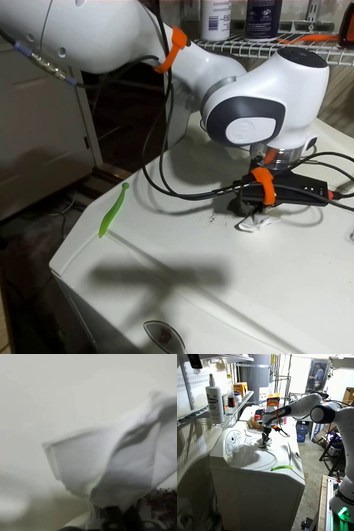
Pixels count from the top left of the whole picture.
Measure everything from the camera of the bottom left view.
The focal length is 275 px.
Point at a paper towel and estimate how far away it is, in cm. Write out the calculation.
Location: (125, 455)
Endpoints: (129, 412), (162, 482)
Size in pixels = √((162 − 129)² + (482 − 412)²) = 77 px
Real size ≈ 4.1 cm
Distance from the camera = focal length × real size / size in pixels = 275 × 4.1 / 77 = 14.6 cm
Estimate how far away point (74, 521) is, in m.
0.173
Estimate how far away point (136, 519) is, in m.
0.138
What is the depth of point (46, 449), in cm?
15.1
